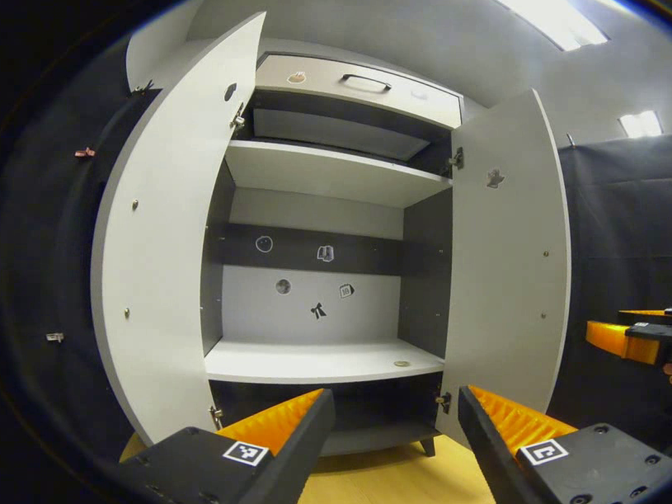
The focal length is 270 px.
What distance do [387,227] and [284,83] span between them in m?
0.535

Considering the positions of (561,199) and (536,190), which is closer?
(561,199)

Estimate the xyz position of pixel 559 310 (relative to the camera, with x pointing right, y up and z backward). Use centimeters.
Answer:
(28.3, -8.4, -24.2)

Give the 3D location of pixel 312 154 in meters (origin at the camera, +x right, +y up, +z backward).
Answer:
(-0.054, 0.211, -0.479)

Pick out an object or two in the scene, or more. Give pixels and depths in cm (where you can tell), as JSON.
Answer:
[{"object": "yellow wood counter", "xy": [397, 486]}, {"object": "cabinet", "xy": [331, 296], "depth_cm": 72.6}]

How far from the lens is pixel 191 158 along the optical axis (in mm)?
282

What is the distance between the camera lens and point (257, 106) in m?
0.522

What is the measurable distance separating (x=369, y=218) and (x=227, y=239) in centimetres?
41.0

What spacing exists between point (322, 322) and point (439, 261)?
0.372 m

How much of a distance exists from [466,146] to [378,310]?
55.7 cm

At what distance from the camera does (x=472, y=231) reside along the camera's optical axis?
0.442 m

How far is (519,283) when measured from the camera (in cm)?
31.8

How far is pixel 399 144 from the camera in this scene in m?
0.669

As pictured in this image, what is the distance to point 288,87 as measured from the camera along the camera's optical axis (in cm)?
46.5

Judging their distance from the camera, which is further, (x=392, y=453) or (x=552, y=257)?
(x=392, y=453)

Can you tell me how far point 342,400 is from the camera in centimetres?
63.0

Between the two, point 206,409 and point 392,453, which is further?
point 392,453

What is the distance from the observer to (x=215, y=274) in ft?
1.905
